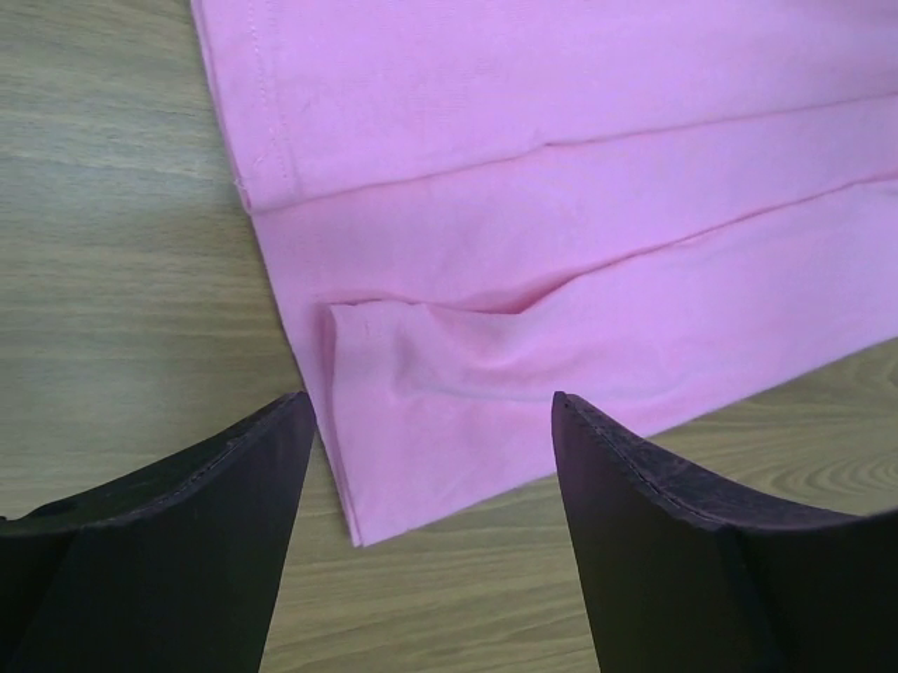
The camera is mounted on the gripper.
Can you tell how far the pink cloth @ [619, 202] is from the camera? A rough figure will do. Answer: about 25 cm
Measure the sideways offset of the pink cloth from the jaws. A rough figure will do. Answer: right by 8 cm
